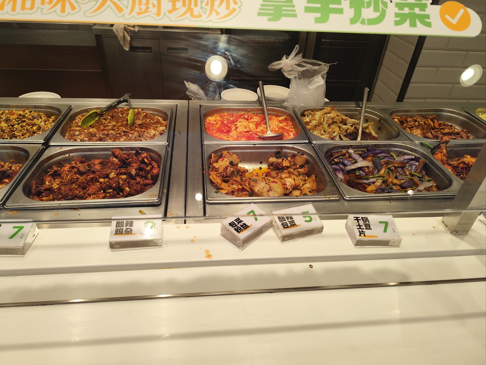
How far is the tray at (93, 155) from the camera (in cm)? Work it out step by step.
Opposite edges: (9, 197), (162, 193)
Real size ≈ 39.5 cm
Size in the image = √((162 − 9)² + (197 − 193)²) = 153 px
Focal length ≈ 320 px
Distance = focal length × real size / size in the image = 320 × 39.5 / 153 = 82.6 cm
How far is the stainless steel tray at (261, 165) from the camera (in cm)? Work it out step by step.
Opposite edges: (204, 184), (333, 183)
Real size ≈ 35.1 cm
Size in the image = √((333 − 204)² + (184 − 183)²) = 129 px
Distance = focal length × real size / size in the image = 320 × 35.1 / 129 = 87.1 cm
